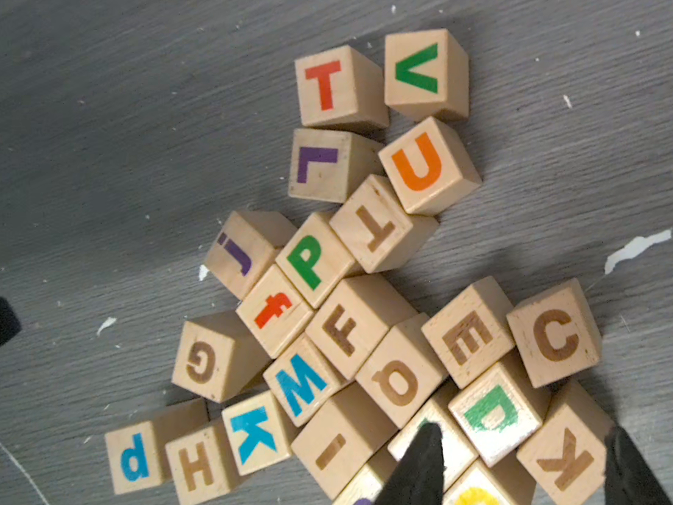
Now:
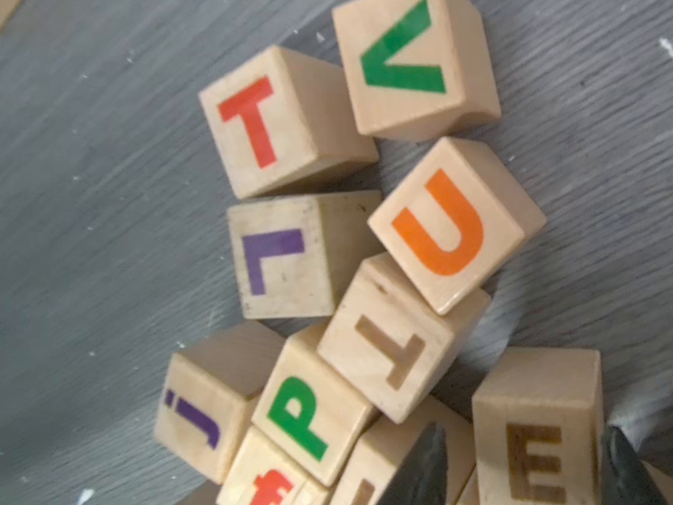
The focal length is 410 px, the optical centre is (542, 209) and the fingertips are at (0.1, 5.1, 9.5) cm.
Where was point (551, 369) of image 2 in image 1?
[464, 265]
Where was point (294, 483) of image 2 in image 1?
[293, 303]
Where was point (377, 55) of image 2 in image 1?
[405, 65]
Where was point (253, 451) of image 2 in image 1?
[270, 279]
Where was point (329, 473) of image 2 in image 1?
[317, 299]
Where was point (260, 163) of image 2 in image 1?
[322, 107]
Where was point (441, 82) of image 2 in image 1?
[436, 88]
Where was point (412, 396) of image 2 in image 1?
[380, 257]
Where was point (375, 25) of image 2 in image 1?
[407, 49]
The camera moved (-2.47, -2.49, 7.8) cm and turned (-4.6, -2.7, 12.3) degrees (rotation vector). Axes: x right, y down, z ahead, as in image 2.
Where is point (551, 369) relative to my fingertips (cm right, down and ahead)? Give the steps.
Match in image 1: (464, 265)
Lens distortion: small
With the camera's turn undone = (464, 265) rotated by (4.6, 2.7, -12.3) degrees = (494, 245)
Disparity in y = 245 - 369 = -124 px
Pixels from centre = 245 - 209 = 36 px
Depth = (focal length * move down - pixels from centre * move ahead) / disparity = (410 * (-2.49) - 36 * 7.8) / (-124) = (-1020.9 - 280.8) / (-124) = -1301.7 / (-124) = 10.5 cm
Right of the camera: about 0.2 cm
Down from the camera: about 3.8 cm
Offset = (right, down, depth) - fingertips = (0.2, 3.8, 10.5) - (0.1, 5.1, 9.5) = (0.1, -1.3, 1.0) cm
Between the fingers? maybe
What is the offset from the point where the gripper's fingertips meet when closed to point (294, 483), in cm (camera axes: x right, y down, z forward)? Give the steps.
Match in image 1: (293, 303)
Lens distortion: small
With the camera's turn undone = (293, 303) rotated by (4.6, 2.7, -12.3) degrees = (344, 314)
Disparity in y = 314 - 483 = -169 px
Pixels from centre = 314 - 209 = 105 px
Depth = (focal length * move down - pixels from centre * move ahead) / disparity = (410 * (-2.49) - 105 * 7.8) / (-169) = (-1020.9 - 819) / (-169) = -1839.9 / (-169) = 10.9 cm
Right of the camera: about -6.6 cm
Down from the camera: about 6.8 cm
Offset = (right, down, depth) - fingertips = (-6.6, 6.8, 10.9) - (0.1, 5.1, 9.5) = (-6.7, 1.7, 1.4) cm
Between the fingers? no
